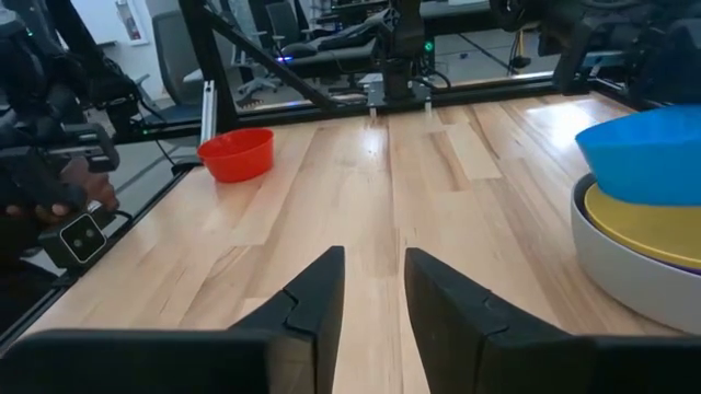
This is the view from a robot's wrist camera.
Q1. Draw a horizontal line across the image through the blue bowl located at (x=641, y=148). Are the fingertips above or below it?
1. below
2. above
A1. 1

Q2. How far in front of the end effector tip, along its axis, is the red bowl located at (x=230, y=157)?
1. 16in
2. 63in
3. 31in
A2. 1

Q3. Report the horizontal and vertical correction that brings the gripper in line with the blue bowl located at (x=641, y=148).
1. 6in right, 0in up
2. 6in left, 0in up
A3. 1

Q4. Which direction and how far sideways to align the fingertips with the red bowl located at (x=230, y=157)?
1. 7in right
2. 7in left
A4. 2

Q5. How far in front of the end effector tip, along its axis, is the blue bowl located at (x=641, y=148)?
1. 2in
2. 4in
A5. 2

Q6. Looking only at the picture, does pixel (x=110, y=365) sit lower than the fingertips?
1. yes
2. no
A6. 1

